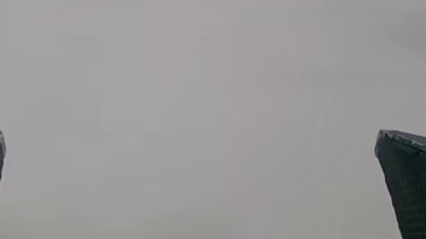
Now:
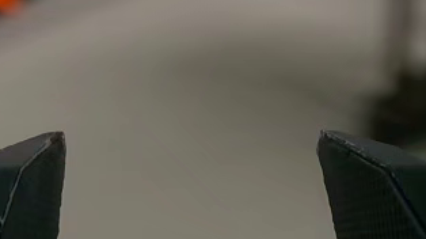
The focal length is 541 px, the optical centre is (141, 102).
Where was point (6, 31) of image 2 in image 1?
out of view
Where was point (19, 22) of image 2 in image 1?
out of view
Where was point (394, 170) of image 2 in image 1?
on the gripper
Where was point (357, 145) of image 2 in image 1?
on the gripper
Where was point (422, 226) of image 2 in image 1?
on the gripper
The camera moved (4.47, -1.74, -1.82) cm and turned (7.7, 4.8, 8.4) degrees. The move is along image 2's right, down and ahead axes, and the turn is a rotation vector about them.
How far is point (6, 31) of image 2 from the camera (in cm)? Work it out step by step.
Match in image 1: out of view, so can't triangulate
Estimated depth: about 45.6 cm
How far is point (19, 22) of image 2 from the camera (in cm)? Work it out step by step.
Match in image 1: out of view, so can't triangulate
Estimated depth: about 47.2 cm
